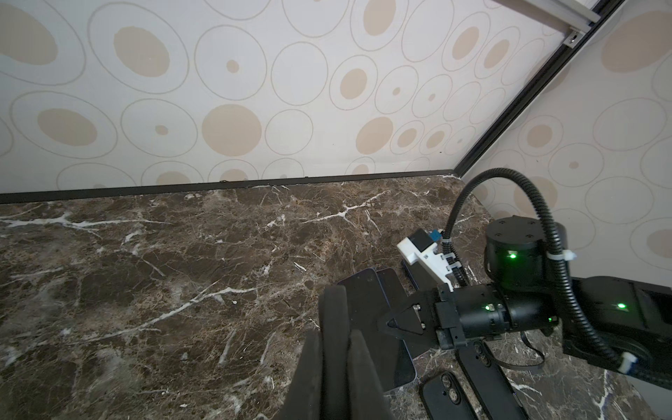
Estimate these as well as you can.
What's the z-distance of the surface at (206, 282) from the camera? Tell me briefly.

The camera sees the surface at (206, 282) at a depth of 36.5 centimetres.

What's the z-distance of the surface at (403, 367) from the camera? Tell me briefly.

The camera sees the surface at (403, 367) at a depth of 32.4 centimetres.

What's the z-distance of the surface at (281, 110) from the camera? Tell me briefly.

The camera sees the surface at (281, 110) at a depth of 45.2 centimetres.

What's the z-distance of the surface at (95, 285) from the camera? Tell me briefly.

The camera sees the surface at (95, 285) at a depth of 31.9 centimetres.

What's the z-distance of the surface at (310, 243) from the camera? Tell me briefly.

The camera sees the surface at (310, 243) at a depth of 46.3 centimetres.

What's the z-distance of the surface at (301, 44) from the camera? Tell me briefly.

The camera sees the surface at (301, 44) at a depth of 37.8 centimetres.

